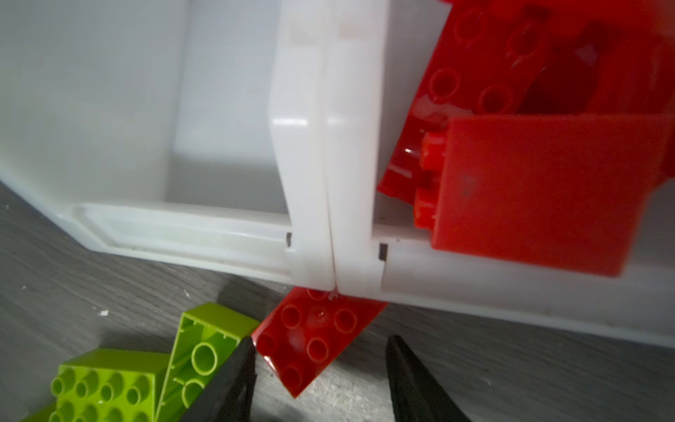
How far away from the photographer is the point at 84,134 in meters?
0.099

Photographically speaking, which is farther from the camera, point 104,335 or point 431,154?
point 104,335

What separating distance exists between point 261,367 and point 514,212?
3.21 inches

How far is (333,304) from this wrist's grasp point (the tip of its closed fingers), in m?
0.016

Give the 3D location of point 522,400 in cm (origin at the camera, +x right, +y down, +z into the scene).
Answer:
(8.4, 7.4, 9.9)

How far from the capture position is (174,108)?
0.463ft

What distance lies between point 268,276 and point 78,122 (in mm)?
98

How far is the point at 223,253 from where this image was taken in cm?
9.2

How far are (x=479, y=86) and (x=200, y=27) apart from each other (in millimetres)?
157

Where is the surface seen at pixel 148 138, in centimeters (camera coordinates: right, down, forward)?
(-9.4, -3.8, 12.7)

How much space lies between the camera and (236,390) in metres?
0.071

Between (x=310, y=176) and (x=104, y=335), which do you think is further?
(x=104, y=335)

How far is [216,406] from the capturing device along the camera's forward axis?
6.1 cm

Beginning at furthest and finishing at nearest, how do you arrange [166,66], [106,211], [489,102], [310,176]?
[166,66] > [106,211] > [489,102] > [310,176]

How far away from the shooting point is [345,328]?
9.6cm

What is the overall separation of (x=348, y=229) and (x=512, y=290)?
51 millimetres

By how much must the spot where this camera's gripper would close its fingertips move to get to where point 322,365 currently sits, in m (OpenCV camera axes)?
(0.001, 0.009, 0.004)

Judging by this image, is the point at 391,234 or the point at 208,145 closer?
the point at 391,234

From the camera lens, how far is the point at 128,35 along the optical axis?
0.113m

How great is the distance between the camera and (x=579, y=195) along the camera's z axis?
5.1 cm

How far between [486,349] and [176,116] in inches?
7.79

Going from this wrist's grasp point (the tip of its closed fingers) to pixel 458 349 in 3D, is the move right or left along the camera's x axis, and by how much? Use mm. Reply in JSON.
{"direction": "right", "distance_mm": 62}

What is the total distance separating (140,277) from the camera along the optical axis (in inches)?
5.66

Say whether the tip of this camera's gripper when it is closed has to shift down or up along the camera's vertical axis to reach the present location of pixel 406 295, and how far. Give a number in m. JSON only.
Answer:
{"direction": "up", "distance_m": 0.024}

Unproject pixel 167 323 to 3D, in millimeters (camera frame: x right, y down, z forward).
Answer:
(-91, 60, 138)

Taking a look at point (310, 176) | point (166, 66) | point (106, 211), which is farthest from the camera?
point (166, 66)

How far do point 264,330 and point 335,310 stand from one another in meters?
0.033
